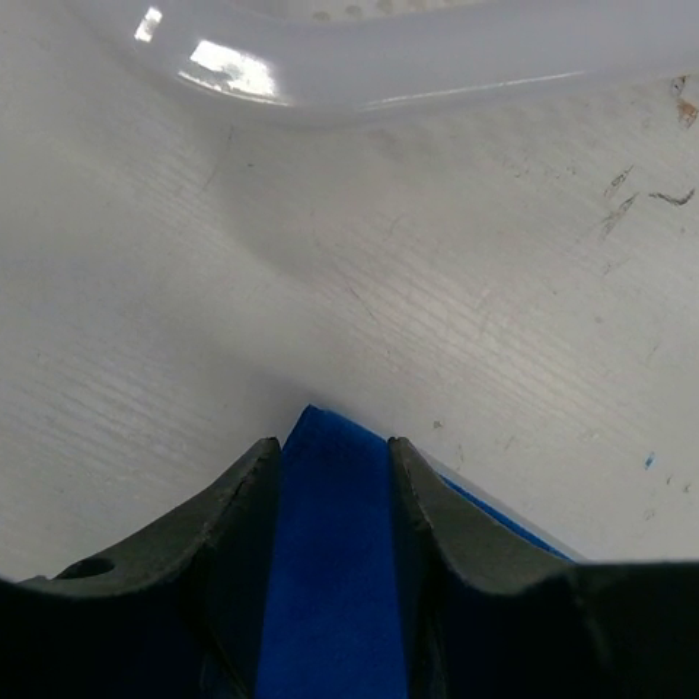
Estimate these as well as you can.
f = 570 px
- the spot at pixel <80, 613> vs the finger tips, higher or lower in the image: lower
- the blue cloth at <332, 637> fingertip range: 8.0 centimetres
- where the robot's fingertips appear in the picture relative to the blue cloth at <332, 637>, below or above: above
